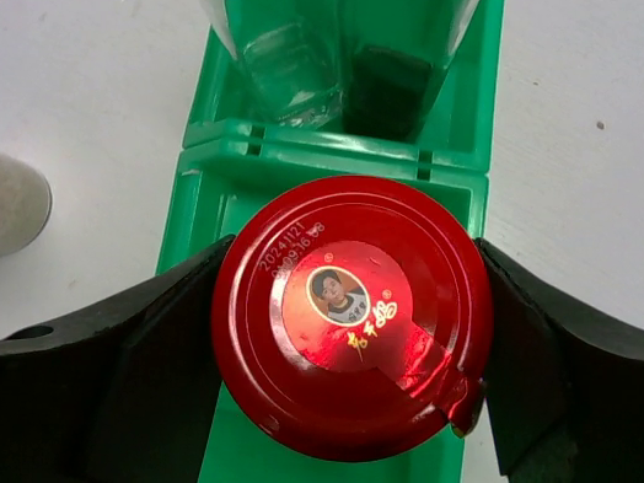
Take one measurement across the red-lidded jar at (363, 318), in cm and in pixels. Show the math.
True span ≈ 6.2 cm
Endpoints: (213, 318), (492, 318)
Span in the image = 492 - 213 = 279 px
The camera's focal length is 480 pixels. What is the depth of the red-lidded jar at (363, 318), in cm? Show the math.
Depth = focal length * true span / span in the image = 480 * 6.2 / 279 = 10.7 cm
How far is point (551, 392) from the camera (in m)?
0.08
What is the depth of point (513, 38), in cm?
35.8
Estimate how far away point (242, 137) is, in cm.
25.1
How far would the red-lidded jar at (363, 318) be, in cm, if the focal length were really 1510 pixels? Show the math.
Depth = focal length * true span / span in the image = 1510 * 6.2 / 279 = 33.6 cm
